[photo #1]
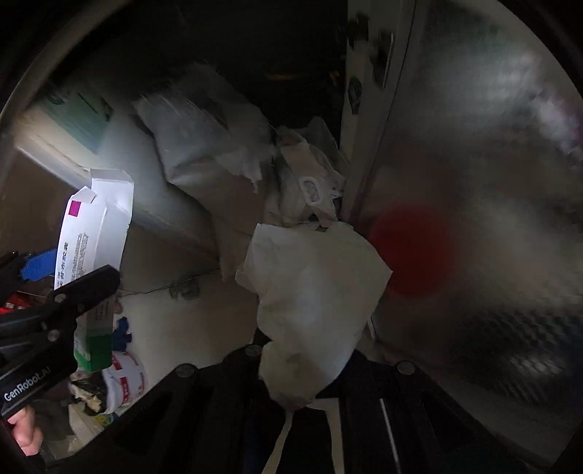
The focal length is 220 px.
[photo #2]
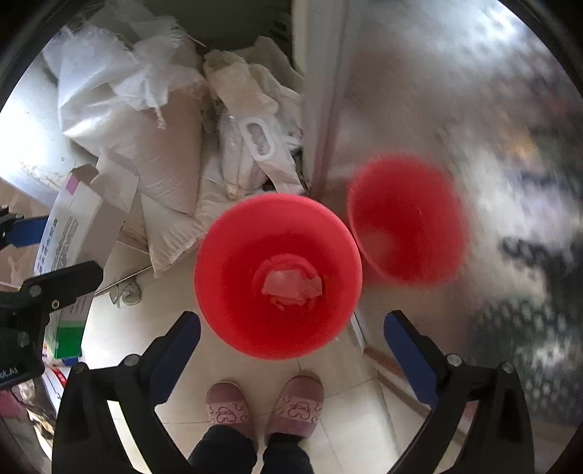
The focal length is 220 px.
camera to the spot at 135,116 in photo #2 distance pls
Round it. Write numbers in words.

Seven inches

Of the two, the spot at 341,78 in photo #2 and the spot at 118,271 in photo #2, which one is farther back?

The spot at 118,271 in photo #2

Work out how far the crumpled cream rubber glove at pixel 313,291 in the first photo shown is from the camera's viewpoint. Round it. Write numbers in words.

Three inches

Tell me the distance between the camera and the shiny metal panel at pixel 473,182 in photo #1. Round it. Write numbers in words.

Four inches

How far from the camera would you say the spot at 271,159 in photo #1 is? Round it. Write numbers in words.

Fifteen inches

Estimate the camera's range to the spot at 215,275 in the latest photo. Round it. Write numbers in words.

Thirteen inches

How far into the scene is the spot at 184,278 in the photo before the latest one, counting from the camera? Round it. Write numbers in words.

Twenty-seven inches

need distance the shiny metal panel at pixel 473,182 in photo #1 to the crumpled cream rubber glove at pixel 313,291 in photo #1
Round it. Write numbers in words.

Five inches

